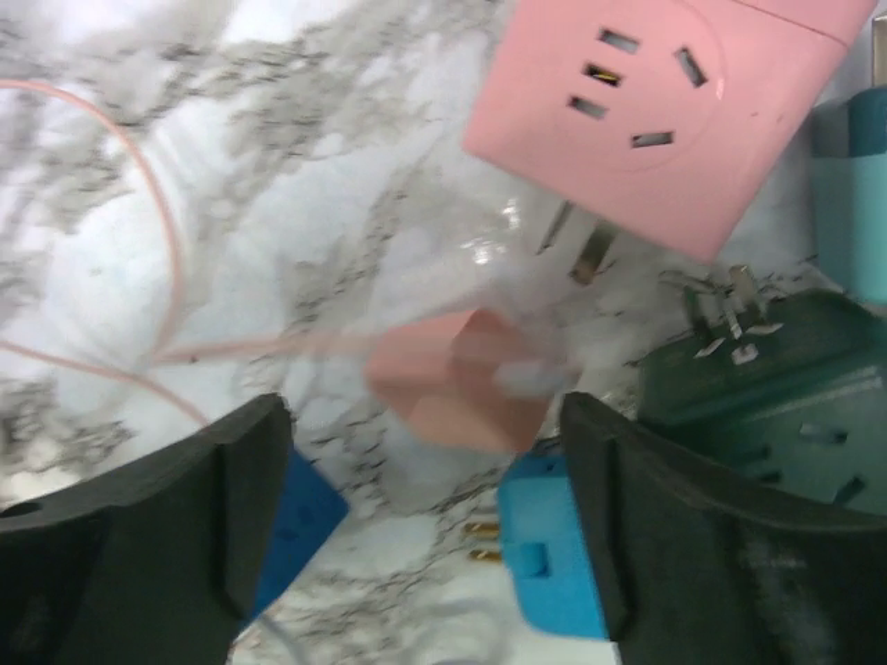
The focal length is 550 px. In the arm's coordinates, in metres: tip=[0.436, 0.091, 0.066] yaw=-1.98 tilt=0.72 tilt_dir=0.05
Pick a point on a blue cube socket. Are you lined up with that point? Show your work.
Blue cube socket: at (541, 532)
Going straight down, the gripper lands at: (436, 396)
Offset right in the image ≈ 0.027 m
Offset up in the image ≈ -0.056 m
Image right, in the arm's axes = (cos(yaw), sin(yaw)) = (cos(-1.98), sin(-1.98)) = (-0.398, -0.917)
Image up, in the arm's axes = (-sin(yaw), cos(yaw)) = (0.917, -0.398)
Move = offset right * image right + offset up * image up = 0.027 * (-0.398, -0.917) + (-0.056) * (0.917, -0.398) = (-0.062, -0.002) m
Goal = tip + move = (0.436, 0.091) + (-0.062, -0.002) = (0.374, 0.089) m
Length of the move = sqrt((-0.062)^2 + (-0.002)^2) = 0.062 m
Lined up (within 0.02 m)? 0.062 >= 0.02, so no
